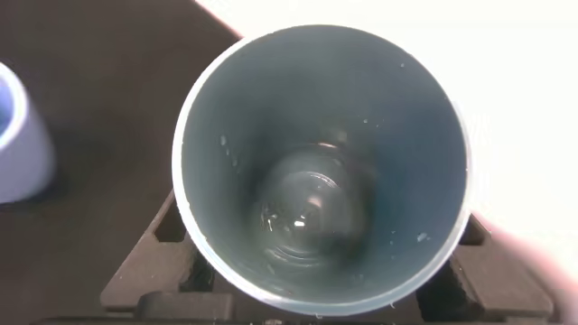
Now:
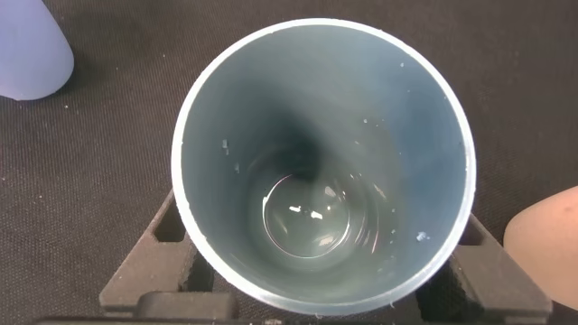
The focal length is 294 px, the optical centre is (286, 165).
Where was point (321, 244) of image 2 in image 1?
out of view
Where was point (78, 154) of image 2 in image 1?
[35, 263]
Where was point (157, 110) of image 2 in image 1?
[117, 233]
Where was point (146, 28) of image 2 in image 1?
[124, 157]
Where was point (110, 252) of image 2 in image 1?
out of view
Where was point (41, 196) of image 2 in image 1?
out of view
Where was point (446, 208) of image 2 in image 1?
on the gripper
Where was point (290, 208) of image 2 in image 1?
out of view
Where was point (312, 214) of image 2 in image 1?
out of view
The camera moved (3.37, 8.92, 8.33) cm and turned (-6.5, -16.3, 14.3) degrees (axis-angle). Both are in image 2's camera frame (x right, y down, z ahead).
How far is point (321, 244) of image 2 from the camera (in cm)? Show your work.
Match in image 1: out of view, so can't triangulate
Estimated depth ~ 18.7 cm
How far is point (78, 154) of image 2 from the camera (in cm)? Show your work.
Match in image 1: (35, 263)
Lens distortion: small
Corrected for the turn = (35, 263) rotated by (6.5, 16.3, -14.3) degrees = (180, 253)
Shift in x = 180 - 78 = 102 px
Pixels from centre = 180 - 286 = -106 px
Depth = (focal length * move right - pixels from centre * move ahead) / shift = (294 * 3.37 - (-106) * 8.33) / 102 = (990.78 - (-882.98)) / 102 = 1873.76 / 102 = 18.4 cm
